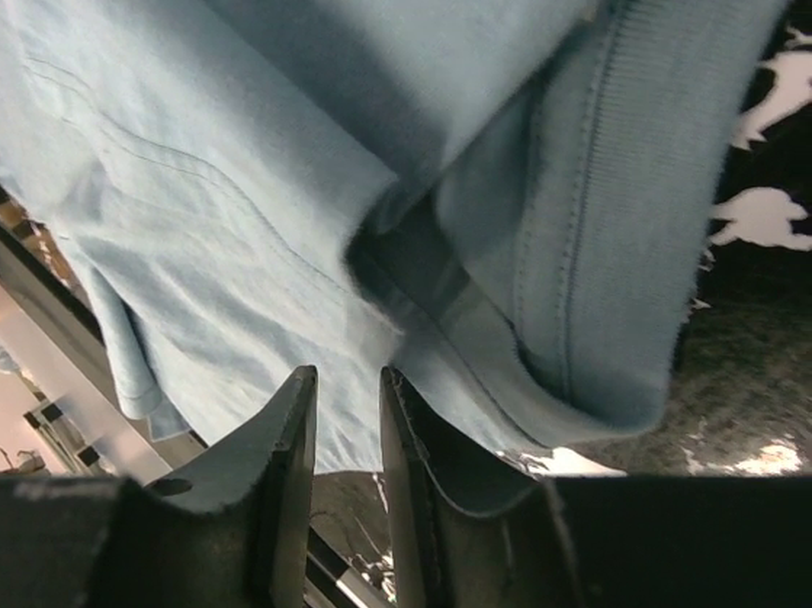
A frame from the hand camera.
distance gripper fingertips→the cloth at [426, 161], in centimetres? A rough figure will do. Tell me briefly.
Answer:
About 6 centimetres.
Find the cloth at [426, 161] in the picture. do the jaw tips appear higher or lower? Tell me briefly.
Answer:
The jaw tips are lower in the picture.
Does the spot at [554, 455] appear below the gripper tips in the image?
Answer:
Yes.
